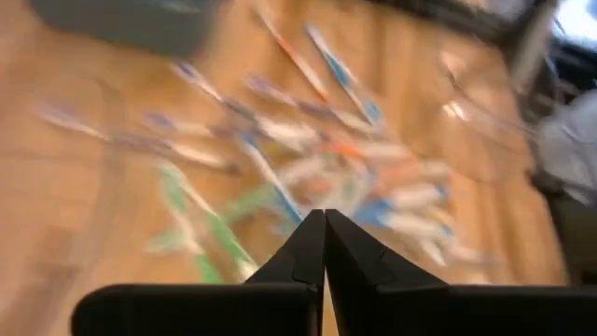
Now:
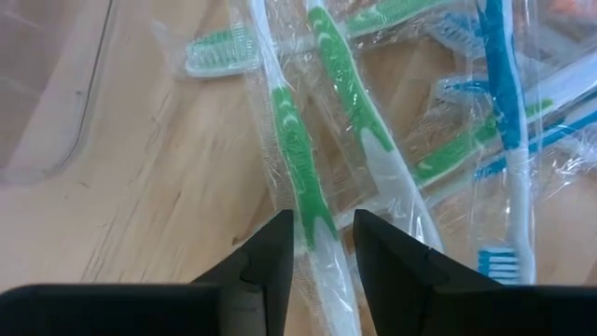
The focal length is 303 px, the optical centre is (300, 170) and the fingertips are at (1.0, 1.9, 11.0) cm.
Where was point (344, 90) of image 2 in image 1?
[227, 245]
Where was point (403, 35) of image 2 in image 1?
[250, 215]
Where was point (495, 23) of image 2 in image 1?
[289, 203]
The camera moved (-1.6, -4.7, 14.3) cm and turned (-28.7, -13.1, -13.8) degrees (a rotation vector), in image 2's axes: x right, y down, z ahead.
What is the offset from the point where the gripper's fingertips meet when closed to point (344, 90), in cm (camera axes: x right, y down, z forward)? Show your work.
In image 1: (227, 245)
Lens distortion: small
With the camera's turn undone = (227, 245) rotated by (28.7, 13.1, 13.8) degrees = (301, 80)
Parallax in x = 301 - 344 = -43 px
Pixels from centre = 301 - 300 = 1 px
Depth = (focal length * move right - pixels from centre * move ahead) / parallax = (303 * (-1.6) - 1 * 14.3) / (-43) = (-484.8 - 14.3) / (-43) = -499.1 / (-43) = 11.6 cm
Right of the camera = (x - centre x) * depth / focal length = (344 - 300) * 11.6 / 303 = 1.7 cm
Down from the camera = (y - centre y) * depth / focal length = (90 - 170) * 11.6 / 303 = -3.1 cm
Offset = (right, down, depth) - fingertips = (1.7, -3.1, 11.6) - (1.0, 1.9, 11.0) = (0.7, -5.0, 0.6) cm
Between the fingers? no
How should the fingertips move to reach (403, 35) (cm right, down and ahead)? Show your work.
In image 1: (250, 215)
Lens distortion: small
With the camera's turn undone = (250, 215) rotated by (28.7, 13.1, 13.8) degrees = (329, 54)
Parallax in x = 329 - 403 = -74 px
Pixels from centre = 329 - 300 = 29 px
Depth = (focal length * move right - pixels from centre * move ahead) / parallax = (303 * (-1.6) - 29 * 14.3) / (-74) = (-484.8 - 414.7) / (-74) = -899.5 / (-74) = 12.2 cm
Right of the camera = (x - centre x) * depth / focal length = (403 - 300) * 12.2 / 303 = 4.1 cm
Down from the camera = (y - centre y) * depth / focal length = (35 - 170) * 12.2 / 303 = -5.4 cm
Offset = (right, down, depth) - fingertips = (4.1, -5.4, 12.2) - (1.0, 1.9, 11.0) = (3.1, -7.3, 1.2) cm
Between the fingers? no
